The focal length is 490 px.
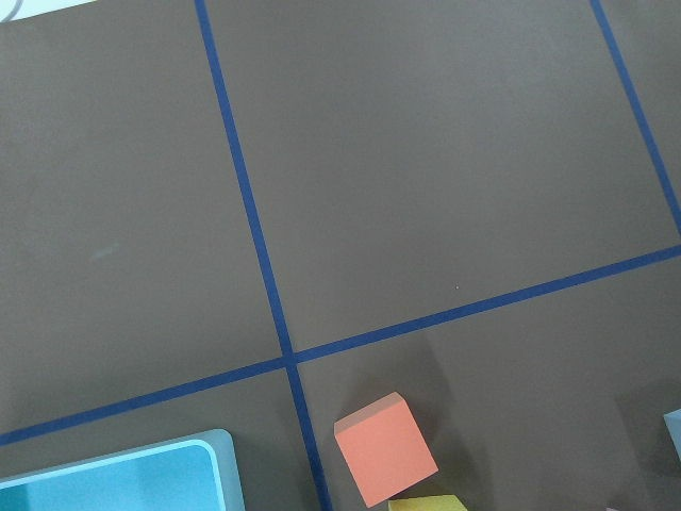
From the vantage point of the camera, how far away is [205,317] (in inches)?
18.09

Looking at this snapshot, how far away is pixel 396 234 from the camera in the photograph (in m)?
0.476

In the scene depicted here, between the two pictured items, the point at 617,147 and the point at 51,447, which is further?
the point at 617,147

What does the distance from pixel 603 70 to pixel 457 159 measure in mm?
184

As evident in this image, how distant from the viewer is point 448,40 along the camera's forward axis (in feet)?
1.669

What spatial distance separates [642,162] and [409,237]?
24.9 cm

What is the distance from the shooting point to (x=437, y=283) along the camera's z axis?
1.541 ft

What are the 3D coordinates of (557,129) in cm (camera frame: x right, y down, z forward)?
(21.8, -12.9, 49.7)

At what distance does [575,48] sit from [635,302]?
10.48 inches

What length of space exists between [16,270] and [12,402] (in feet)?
0.395

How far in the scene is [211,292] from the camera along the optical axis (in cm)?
46.3

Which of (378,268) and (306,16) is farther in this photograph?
(306,16)

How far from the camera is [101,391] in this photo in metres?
0.447

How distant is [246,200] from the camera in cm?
47.8

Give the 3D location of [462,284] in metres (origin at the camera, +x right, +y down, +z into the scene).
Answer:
(0.116, 0.026, 0.470)

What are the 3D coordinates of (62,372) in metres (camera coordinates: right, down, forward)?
(-0.253, 0.104, 0.449)

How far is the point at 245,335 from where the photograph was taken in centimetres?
45.8

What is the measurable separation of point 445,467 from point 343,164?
29.8 cm

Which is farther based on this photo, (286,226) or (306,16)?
(306,16)

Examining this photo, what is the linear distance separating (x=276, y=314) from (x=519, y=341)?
0.230 meters

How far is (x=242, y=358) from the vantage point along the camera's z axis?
1.492 feet
